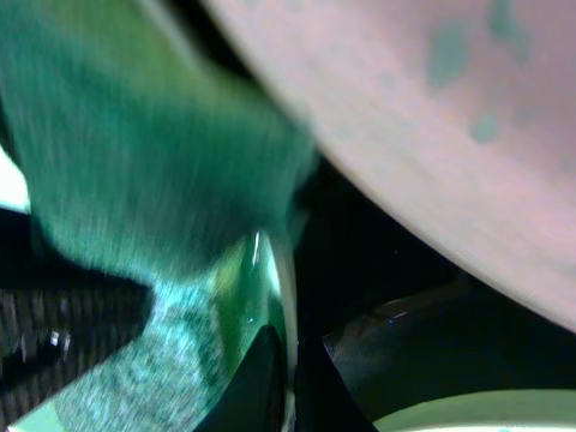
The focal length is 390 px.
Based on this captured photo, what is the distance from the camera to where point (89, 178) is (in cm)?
9.6

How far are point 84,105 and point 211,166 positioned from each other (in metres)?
0.032

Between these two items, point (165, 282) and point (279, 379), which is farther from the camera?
point (165, 282)

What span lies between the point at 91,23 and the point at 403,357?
0.340 ft

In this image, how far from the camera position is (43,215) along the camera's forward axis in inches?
4.02

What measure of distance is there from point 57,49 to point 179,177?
0.123 feet

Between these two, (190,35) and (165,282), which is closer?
(190,35)

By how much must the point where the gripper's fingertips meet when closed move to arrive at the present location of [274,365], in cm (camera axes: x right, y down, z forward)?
(-0.1, -0.5, -1.9)

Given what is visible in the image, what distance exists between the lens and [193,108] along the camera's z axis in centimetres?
8.5

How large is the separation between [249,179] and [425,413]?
0.074 metres

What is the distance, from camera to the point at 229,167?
0.090 meters

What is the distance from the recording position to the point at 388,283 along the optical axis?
0.092 metres

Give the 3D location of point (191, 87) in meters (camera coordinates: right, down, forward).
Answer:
(-0.021, -0.028, 0.082)

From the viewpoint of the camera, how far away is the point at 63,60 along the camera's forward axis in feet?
0.275

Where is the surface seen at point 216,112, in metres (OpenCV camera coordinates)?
(-0.016, -0.023, 0.084)

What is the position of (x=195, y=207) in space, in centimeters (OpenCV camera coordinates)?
(-2.3, -0.2, 9.6)

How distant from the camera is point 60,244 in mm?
103

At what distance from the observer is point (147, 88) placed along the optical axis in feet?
0.275

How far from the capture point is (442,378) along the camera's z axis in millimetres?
97

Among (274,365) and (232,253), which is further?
(232,253)

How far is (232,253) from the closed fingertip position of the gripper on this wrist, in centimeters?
2.8

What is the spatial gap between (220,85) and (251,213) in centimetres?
3.0

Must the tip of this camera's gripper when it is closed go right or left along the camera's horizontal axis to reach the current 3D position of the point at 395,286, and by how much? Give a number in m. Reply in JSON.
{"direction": "right", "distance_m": 0.027}

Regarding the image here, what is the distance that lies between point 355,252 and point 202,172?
0.041m
